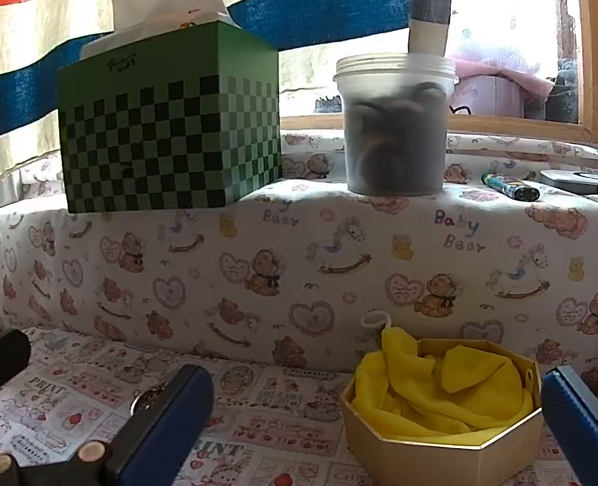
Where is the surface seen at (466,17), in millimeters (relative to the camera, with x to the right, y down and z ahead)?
(189, -280, 383)

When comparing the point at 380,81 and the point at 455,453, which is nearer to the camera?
the point at 455,453

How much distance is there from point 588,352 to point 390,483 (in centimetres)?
20.0

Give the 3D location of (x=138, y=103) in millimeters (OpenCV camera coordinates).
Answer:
(-125, -103, 261)

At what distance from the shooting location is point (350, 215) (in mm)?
268

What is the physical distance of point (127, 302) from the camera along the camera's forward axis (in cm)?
34.8

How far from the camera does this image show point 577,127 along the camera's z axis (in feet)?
1.095

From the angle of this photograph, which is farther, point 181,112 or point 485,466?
point 181,112

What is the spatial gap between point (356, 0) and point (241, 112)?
131 mm

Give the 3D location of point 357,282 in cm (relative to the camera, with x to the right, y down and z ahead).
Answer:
(4.3, 2.9, 28.0)

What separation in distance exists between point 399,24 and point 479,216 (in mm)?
170

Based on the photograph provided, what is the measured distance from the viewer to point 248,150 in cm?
30.1

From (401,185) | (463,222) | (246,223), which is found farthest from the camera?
(246,223)

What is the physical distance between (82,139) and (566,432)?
1.174 feet

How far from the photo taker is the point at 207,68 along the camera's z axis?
24.1 cm

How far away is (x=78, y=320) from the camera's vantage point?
1.243ft

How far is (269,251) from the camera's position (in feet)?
0.958

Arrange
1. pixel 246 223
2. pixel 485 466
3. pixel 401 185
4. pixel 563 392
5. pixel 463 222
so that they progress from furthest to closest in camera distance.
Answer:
pixel 246 223 > pixel 401 185 > pixel 463 222 > pixel 485 466 > pixel 563 392

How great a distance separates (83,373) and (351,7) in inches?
15.28

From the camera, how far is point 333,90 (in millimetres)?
337

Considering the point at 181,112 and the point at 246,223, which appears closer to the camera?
the point at 181,112

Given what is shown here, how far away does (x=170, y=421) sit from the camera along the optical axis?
0.085 metres

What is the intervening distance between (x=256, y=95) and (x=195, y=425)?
10.67 inches
